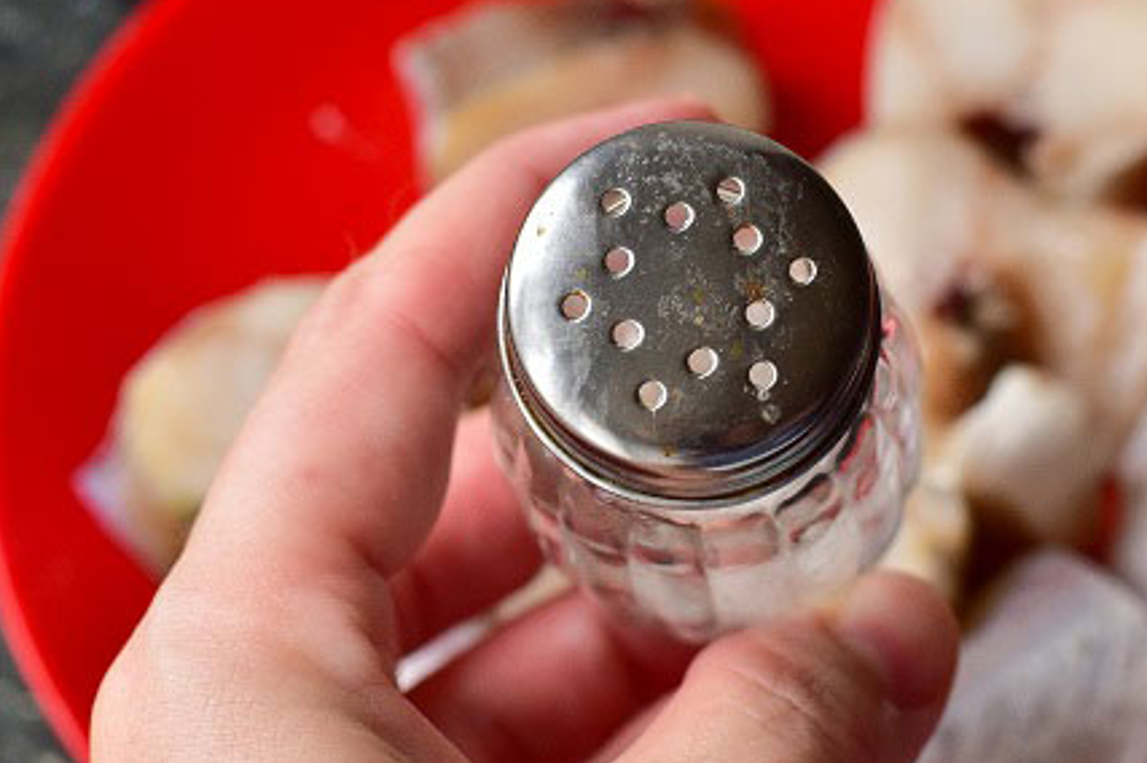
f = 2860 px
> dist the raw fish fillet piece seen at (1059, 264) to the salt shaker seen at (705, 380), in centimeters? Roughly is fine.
That's roughly 15 centimeters.
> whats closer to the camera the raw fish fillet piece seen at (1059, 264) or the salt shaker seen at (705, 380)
The salt shaker is closer to the camera.
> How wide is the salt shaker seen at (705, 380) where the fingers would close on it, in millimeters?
Roughly 43 millimeters.
